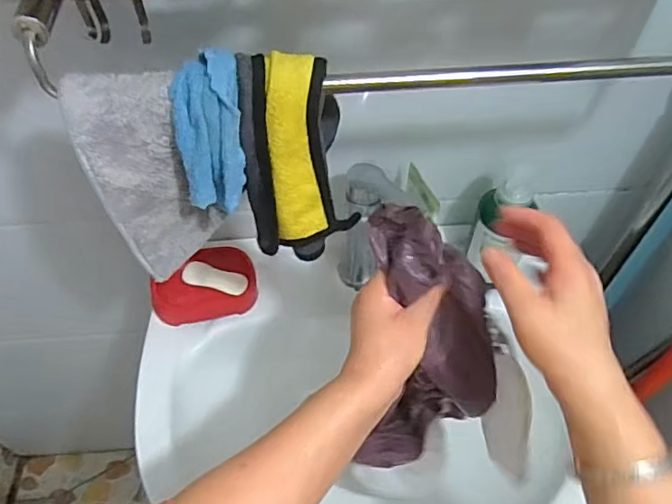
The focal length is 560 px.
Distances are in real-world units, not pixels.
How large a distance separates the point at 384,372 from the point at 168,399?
35.5 cm

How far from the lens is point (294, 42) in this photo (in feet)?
1.86

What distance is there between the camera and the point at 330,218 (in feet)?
1.59

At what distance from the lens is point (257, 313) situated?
0.75 metres

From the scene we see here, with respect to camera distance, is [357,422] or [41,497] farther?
[41,497]

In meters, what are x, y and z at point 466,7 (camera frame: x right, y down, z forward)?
(0.125, -0.235, 0.541)

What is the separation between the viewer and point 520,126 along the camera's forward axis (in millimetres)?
687

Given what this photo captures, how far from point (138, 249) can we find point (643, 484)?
403 millimetres

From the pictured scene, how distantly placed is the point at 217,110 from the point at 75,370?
139.5 cm

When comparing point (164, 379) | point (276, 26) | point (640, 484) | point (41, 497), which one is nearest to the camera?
point (640, 484)

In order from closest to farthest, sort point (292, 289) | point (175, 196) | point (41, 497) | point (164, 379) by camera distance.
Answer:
point (175, 196) → point (164, 379) → point (292, 289) → point (41, 497)

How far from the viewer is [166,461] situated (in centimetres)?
62.7

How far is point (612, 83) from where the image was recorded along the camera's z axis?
0.63m

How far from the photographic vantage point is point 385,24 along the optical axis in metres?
0.56

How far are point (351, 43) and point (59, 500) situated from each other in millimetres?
1361

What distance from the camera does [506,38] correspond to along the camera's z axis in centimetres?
56.4

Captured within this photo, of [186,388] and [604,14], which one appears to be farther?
[186,388]

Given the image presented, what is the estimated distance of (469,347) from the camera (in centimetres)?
47.4

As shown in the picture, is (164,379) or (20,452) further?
(20,452)

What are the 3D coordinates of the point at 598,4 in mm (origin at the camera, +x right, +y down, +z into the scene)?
(258, -243, 553)

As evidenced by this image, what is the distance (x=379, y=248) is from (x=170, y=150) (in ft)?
0.61

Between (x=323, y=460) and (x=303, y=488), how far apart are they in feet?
0.08

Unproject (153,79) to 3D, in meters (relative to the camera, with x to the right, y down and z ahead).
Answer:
(-0.133, -0.125, 0.408)
